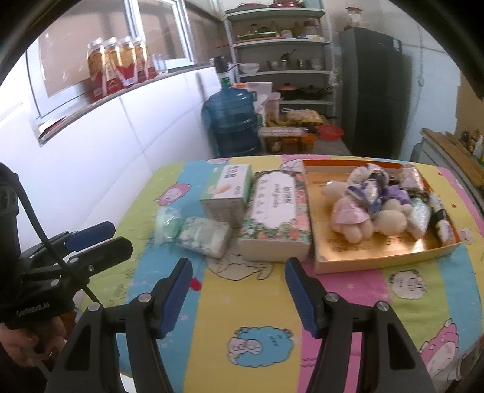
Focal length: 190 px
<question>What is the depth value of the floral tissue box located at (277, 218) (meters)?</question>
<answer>0.223 m</answer>
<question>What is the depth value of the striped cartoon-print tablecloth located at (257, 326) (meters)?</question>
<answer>0.188 m</answer>
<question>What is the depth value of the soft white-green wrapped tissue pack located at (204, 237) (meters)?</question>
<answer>0.270 m</answer>
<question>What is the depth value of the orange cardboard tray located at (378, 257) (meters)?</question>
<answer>0.178 m</answer>
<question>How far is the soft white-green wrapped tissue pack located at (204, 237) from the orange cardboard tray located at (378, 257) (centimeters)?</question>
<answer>24.2 cm</answer>
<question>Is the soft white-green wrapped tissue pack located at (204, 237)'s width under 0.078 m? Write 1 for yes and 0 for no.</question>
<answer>1</answer>
